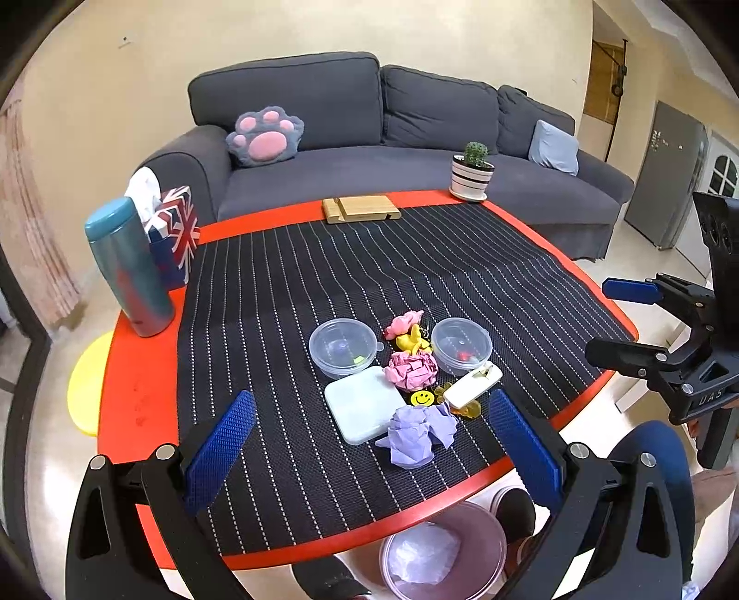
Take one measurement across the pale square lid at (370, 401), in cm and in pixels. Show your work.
True size ≈ 5.7 cm
Opposite edges: (334, 419), (397, 389)
Size in pixels = √((397 - 334)² + (419 - 389)²) = 70 px
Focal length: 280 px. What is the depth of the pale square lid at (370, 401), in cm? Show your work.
Depth = focal length × true size / size in pixels = 280 × 5.7 / 70 = 22.8 cm
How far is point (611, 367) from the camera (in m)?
0.12
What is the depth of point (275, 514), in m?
0.16
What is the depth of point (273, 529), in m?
0.15
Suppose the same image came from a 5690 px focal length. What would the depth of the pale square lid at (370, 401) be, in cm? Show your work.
Depth = focal length × true size / size in pixels = 5690 × 5.7 / 70 = 463.3 cm
